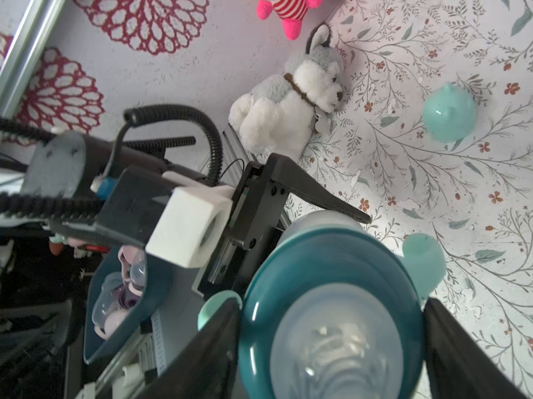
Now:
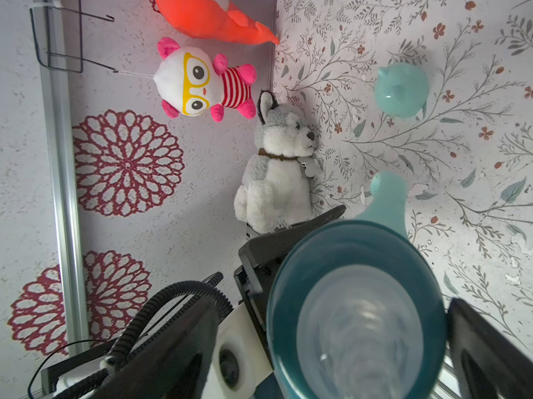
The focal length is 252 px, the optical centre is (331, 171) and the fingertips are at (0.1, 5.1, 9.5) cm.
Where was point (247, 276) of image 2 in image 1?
[258, 175]
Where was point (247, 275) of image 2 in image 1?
[260, 175]
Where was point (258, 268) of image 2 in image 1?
[273, 182]
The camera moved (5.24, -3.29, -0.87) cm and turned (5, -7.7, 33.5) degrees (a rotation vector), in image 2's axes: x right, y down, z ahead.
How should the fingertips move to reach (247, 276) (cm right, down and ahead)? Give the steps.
Same point in image 1: (258, 175)
Lens distortion: small
Corrected for the turn = (258, 175) rotated by (-5, 7.7, -33.5) degrees = (311, 225)
Disparity in x = 311 − 247 = 64 px
Pixels from centre = 311 − 331 = -20 px
Depth = (focal length × move right − pixels from centre × move ahead) ÷ disparity = (252 × 5.24 − (-20) × (-0.87)) ÷ 64 = (1320.48 − 17.4) ÷ 64 = 1303.08 ÷ 64 = 20.4 cm
Right of the camera ≈ -6.8 cm
Down from the camera ≈ 7.9 cm
From the fingertips = (right, down, depth) − fingertips = (-6.8, 7.9, 20.4) − (0.1, 5.1, 9.5) = (-6.9, 2.8, 10.9) cm
Between the fingers? no
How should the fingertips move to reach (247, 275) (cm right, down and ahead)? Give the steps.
Same point in image 1: (260, 175)
Lens distortion: small
Corrected for the turn = (260, 175) rotated by (-5, 7.7, -33.5) degrees = (313, 224)
Disparity in x = 313 − 247 = 66 px
Pixels from centre = 313 − 331 = -18 px
Depth = (focal length × move right − pixels from centre × move ahead) ÷ disparity = (252 × 5.24 − (-18) × (-0.87)) ÷ 66 = (1320.48 − 15.66) ÷ 66 = 1304.82 ÷ 66 = 19.8 cm
Right of the camera ≈ -6.6 cm
Down from the camera ≈ 7.6 cm
From the fingertips = (right, down, depth) − fingertips = (-6.6, 7.6, 19.8) − (0.1, 5.1, 9.5) = (-6.7, 2.5, 10.3) cm
Between the fingers? no
